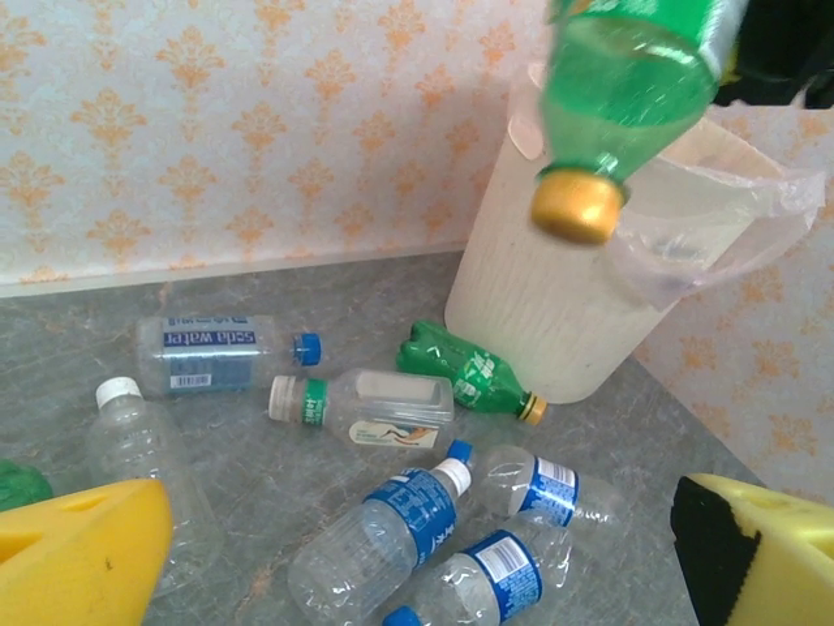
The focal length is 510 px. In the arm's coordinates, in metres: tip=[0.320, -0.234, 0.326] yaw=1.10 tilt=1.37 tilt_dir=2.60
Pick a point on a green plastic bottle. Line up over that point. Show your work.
Green plastic bottle: pixel (24, 485)
Spot straight below the gripper: below the picture
Offset right in the picture ≈ -0.174 m
Offset up in the picture ≈ 0.131 m
Picture right, in the arm's axes = (cos(yaw), sin(yaw)) = (cos(1.10), sin(1.10)) = (0.454, 0.891)
Picture up, in the arm's axes = (-sin(yaw), cos(yaw)) = (-0.891, 0.454)
Move = offset right * picture right + offset up * picture up = -0.174 * (0.454, 0.891) + 0.131 * (-0.891, 0.454) = (-0.196, -0.096) m
New position = tip + move = (0.320, -0.234) + (-0.196, -0.096) = (0.124, -0.330) m
Distance to move = sqrt((-0.196)^2 + (-0.096)^2) = 0.218 m
Lined up before the move (within 0.02 m)? 0.218 >= 0.02, so no
